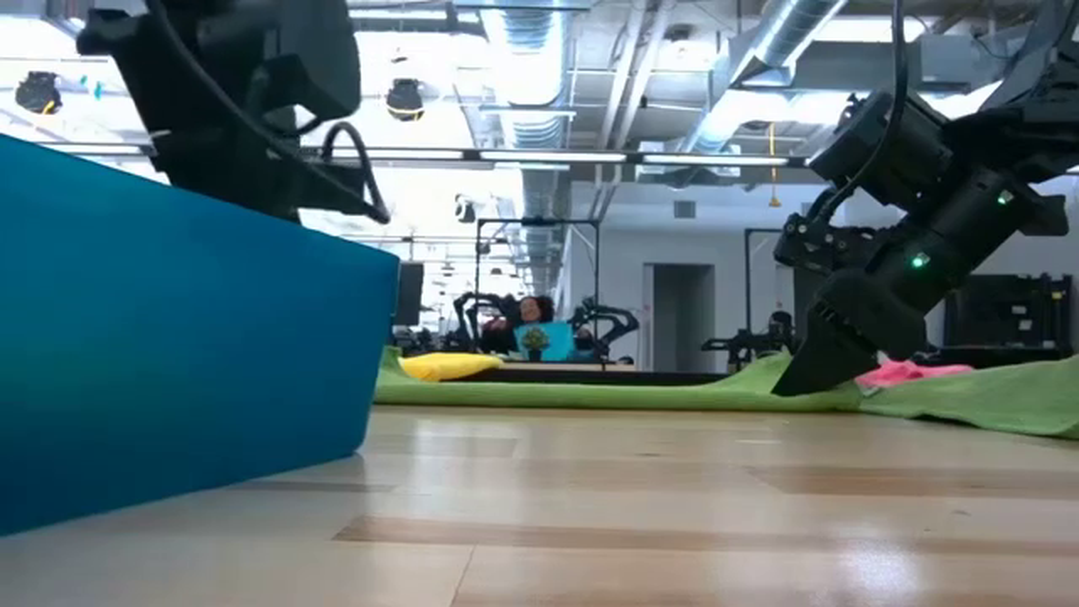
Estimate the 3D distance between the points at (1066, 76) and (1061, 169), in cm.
6.0
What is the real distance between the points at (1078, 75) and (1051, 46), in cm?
3.4
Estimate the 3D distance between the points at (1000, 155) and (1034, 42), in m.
0.098
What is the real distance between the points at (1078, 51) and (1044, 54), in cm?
1.7
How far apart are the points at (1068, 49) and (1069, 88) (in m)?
0.037
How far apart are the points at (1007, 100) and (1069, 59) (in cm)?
3.7
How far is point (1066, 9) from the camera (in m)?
0.373
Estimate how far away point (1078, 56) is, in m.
0.365
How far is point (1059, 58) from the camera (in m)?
0.361
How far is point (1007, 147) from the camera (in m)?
0.364
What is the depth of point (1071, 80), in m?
0.351
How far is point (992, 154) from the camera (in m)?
0.377
